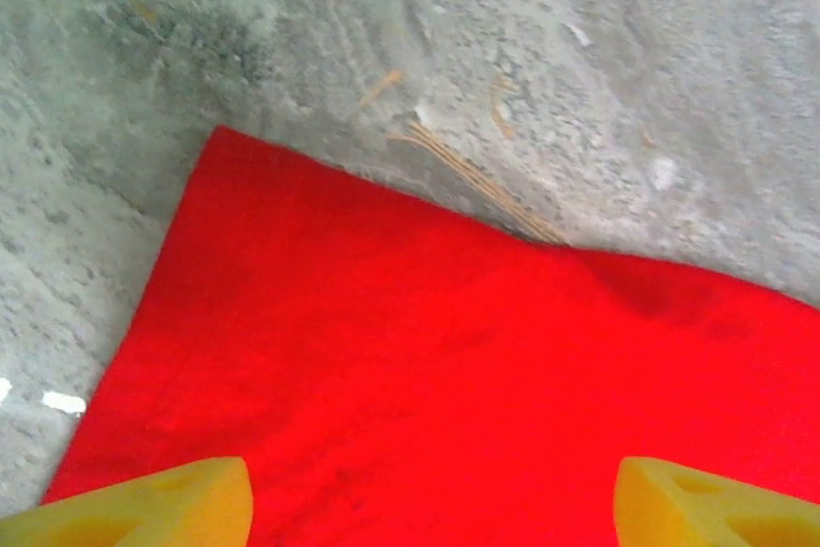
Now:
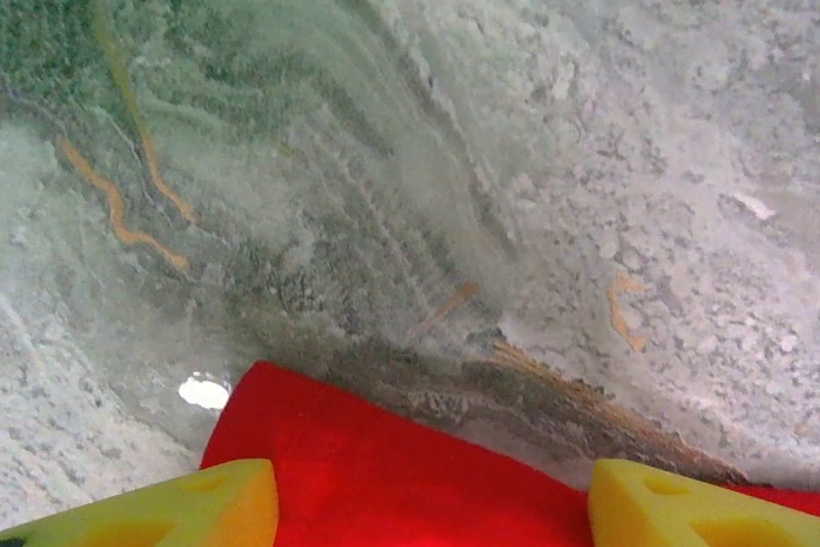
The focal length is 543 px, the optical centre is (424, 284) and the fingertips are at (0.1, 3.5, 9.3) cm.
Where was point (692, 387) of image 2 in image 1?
[540, 171]
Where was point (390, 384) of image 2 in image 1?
[330, 155]
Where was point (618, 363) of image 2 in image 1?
[494, 147]
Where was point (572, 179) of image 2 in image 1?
out of view
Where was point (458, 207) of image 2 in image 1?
[391, 3]
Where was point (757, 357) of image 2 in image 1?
[578, 150]
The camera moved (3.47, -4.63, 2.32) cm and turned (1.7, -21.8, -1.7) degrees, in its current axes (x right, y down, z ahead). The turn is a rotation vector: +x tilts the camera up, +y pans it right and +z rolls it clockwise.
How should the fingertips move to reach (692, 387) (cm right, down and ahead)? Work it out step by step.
Same point in image 1: (540, 171)
Lens distortion: small
Corrected for the turn = (540, 171) rotated by (-1.7, 21.8, 1.7) degrees = (791, 177)
Disparity in y = 177 - 387 = -210 px
Pixels from centre = 177 - 284 = -107 px
Depth = (focal length * move down - pixels from centre * move ahead) / disparity = (543 * (-4.63) - (-107) * 2.32) / (-210) = (-2514.09 - (-248.24)) / (-210) = -2265.85 / (-210) = 10.8 cm
Right of the camera = (x - centre x) * depth / focal length = (692 - 424) * 10.8 / 543 = 5.3 cm
Down from the camera = (y - centre y) * depth / focal length = (387 - 284) * 10.8 / 543 = 2.0 cm
From the fingertips = (right, down, depth) - fingertips = (5.3, 2.0, 10.8) - (0.1, 3.5, 9.3) = (5.2, -1.5, 1.5) cm
Is that point where the fingertips would close? no
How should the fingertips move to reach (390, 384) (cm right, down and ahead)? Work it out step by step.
Same point in image 1: (330, 155)
Lens distortion: small
Corrected for the turn = (330, 155) rotated by (-1.7, 21.8, 1.7) degrees = (543, 171)
Disparity in y = 171 - 384 = -213 px
Pixels from centre = 171 - 284 = -113 px
Depth = (focal length * move down - pixels from centre * move ahead) / disparity = (543 * (-4.63) - (-113) * 2.32) / (-213) = (-2514.09 - (-262.16)) / (-213) = -2251.93 / (-213) = 10.6 cm
Right of the camera = (x - centre x) * depth / focal length = (390 - 424) * 10.6 / 543 = -0.7 cm
Down from the camera = (y - centre y) * depth / focal length = (384 - 284) * 10.6 / 543 = 2.0 cm
From the fingertips = (right, down, depth) - fingertips = (-0.7, 2.0, 10.6) - (0.1, 3.5, 9.3) = (-0.8, -1.5, 1.3) cm
Is that point where the fingertips would close? no
